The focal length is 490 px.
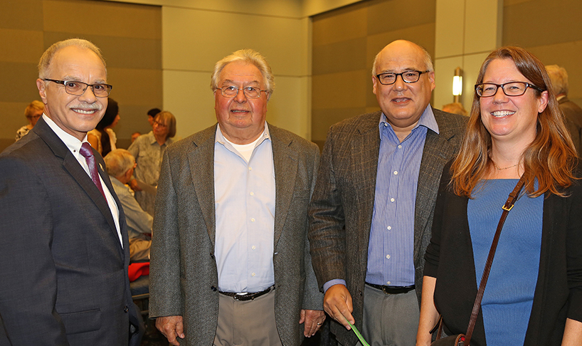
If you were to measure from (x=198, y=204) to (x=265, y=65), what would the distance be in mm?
764

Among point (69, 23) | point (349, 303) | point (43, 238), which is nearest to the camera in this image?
point (43, 238)

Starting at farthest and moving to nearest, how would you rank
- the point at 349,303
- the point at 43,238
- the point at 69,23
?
the point at 69,23, the point at 349,303, the point at 43,238

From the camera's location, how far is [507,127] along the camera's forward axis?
1.60m

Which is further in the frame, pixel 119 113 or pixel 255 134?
pixel 119 113

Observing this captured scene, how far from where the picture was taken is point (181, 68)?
33.9 feet

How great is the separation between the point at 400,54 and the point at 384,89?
0.55ft

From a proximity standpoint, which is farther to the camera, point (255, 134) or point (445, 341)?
point (255, 134)

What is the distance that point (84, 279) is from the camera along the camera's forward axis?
160 cm

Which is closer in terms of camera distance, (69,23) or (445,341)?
(445,341)

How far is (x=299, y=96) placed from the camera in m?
11.8

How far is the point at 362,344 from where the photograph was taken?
2.08 meters

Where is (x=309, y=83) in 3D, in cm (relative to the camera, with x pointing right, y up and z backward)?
(43, 211, -1164)

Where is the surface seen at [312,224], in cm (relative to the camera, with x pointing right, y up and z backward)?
(10, -24, -227)

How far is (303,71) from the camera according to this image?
11.7 meters

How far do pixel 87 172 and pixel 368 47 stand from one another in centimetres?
895

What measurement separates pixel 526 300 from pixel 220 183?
1355 mm

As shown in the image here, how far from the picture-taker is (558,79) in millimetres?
4293

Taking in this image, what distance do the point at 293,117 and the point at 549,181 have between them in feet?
34.2

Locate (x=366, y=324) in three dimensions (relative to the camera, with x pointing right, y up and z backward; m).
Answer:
(0.33, -0.66, -2.14)

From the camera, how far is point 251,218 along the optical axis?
2.26m

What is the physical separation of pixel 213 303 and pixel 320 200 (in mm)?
666

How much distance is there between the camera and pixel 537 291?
1490 mm
